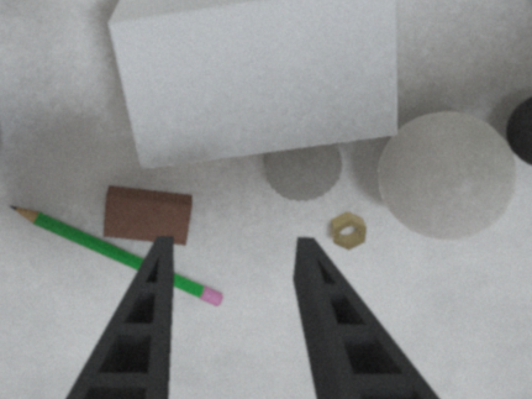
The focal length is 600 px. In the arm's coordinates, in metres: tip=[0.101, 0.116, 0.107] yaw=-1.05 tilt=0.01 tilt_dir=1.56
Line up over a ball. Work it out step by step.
Ball: pixel (447, 176)
Where the gripper would land: (221, 98)
Offset right in the image ≈ 0.107 m
Offset up in the image ≈ -0.050 m
Image right, in the arm's axes = (cos(yaw), sin(yaw)) = (cos(-1.05), sin(-1.05)) = (0.498, -0.867)
Image up, in the arm's axes = (-sin(yaw), cos(yaw)) = (0.867, 0.498)
Move = offset right × image right + offset up × image up = 0.107 × (0.498, -0.867) + (-0.050) × (0.867, 0.498) = (0.010, -0.118) m
New position = tip + move = (0.101, 0.116) + (0.010, -0.118) = (0.111, -0.002) m
Distance to move = √(0.010² + (-0.118)²) = 0.118 m
Lined up already (within 0.02 m)? 0.118 ≥ 0.02, so no
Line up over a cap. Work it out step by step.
Cap: pixel (303, 171)
Where the gripper would land: (221, 98)
Offset right in the image ≈ 0.049 m
Offset up in the image ≈ -0.072 m
Image right, in the arm's axes = (cos(yaw), sin(yaw)) = (cos(-1.05), sin(-1.05)) = (0.498, -0.867)
Image up, in the arm's axes = (-sin(yaw), cos(yaw)) = (0.867, 0.498)
Move = offset right × image right + offset up × image up = 0.049 × (0.498, -0.867) + (-0.072) × (0.867, 0.498) = (-0.038, -0.078) m
New position = tip + move = (0.101, 0.116) + (-0.038, -0.078) = (0.063, 0.038) m
Distance to move = √((-0.038)² + (-0.078)²) = 0.087 m
Lined up already (within 0.02 m)? 0.087 ≥ 0.02, so no
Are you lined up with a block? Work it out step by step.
Block: pixel (146, 214)
Where the gripper would land: (221, 98)
Offset right in the image ≈ -0.039 m
Offset up in the image ≈ -0.104 m
Image right, in the arm's axes = (cos(yaw), sin(yaw)) = (cos(-1.05), sin(-1.05)) = (0.498, -0.867)
Image up, in the arm's axes = (-sin(yaw), cos(yaw)) = (0.867, 0.498)
Move = offset right × image right + offset up × image up = -0.039 × (0.498, -0.867) + (-0.104) × (0.867, 0.498) = (-0.110, -0.018) m
New position = tip + move = (0.101, 0.116) + (-0.110, -0.018) = (-0.009, 0.098) m
Distance to move = √((-0.110)² + (-0.018)²) = 0.111 m
Lined up (within 0.02 m)? 0.111 ≥ 0.02, so no
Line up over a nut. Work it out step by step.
Nut: pixel (351, 237)
Where the gripper would land: (221, 98)
Offset right in the image ≈ 0.085 m
Offset up in the image ≈ -0.126 m
Image right, in the arm's axes = (cos(yaw), sin(yaw)) = (cos(-1.05), sin(-1.05)) = (0.498, -0.867)
Image up, in the arm's axes = (-sin(yaw), cos(yaw)) = (0.867, 0.498)
Move = offset right × image right + offset up × image up = 0.085 × (0.498, -0.867) + (-0.126) × (0.867, 0.498) = (-0.067, -0.136) m
New position = tip + move = (0.101, 0.116) + (-0.067, -0.136) = (0.034, -0.020) m
Distance to move = √((-0.067)² + (-0.136)²) = 0.152 m
Lined up already (within 0.02 m)? 0.152 ≥ 0.02, so no
